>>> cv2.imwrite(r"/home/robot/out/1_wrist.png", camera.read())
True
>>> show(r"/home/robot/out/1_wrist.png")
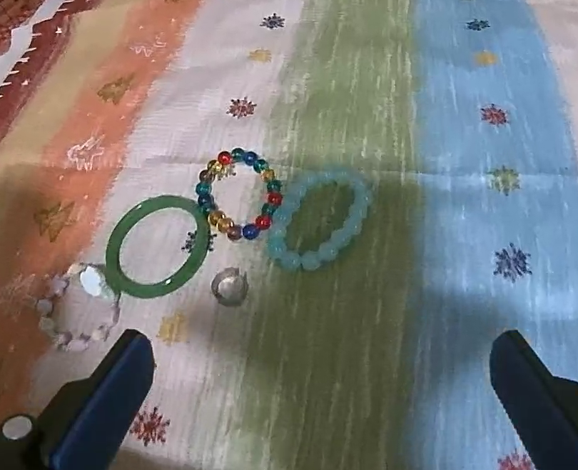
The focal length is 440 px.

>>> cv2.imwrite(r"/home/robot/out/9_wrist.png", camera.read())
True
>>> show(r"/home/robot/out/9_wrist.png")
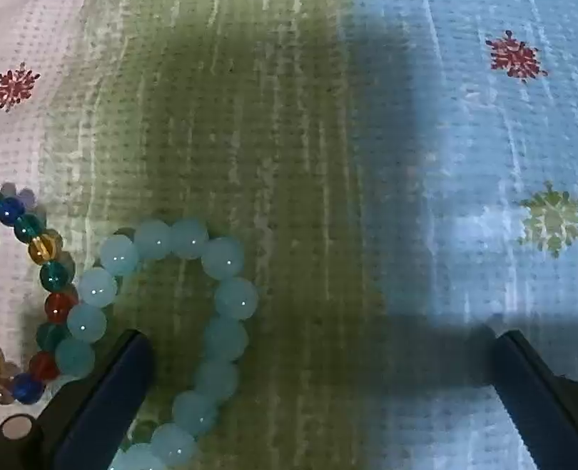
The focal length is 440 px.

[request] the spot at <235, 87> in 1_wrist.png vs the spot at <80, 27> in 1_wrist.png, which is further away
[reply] spot at <80, 27> in 1_wrist.png
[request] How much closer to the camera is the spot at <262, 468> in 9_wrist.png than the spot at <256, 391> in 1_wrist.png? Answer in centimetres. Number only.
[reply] 11.9
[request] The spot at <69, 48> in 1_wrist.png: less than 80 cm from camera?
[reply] yes
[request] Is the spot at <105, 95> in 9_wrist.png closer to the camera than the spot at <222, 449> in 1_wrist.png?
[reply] yes
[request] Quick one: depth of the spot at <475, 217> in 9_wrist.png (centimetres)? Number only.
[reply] 11.5
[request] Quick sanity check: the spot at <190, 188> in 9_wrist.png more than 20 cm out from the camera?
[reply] no
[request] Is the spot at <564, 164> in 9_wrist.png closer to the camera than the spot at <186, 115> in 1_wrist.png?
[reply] yes
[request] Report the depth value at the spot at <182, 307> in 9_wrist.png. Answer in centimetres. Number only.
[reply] 11.7
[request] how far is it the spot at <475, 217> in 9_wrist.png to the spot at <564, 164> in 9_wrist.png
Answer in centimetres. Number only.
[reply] 3.7
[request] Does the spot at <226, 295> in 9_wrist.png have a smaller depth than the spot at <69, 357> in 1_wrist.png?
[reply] yes
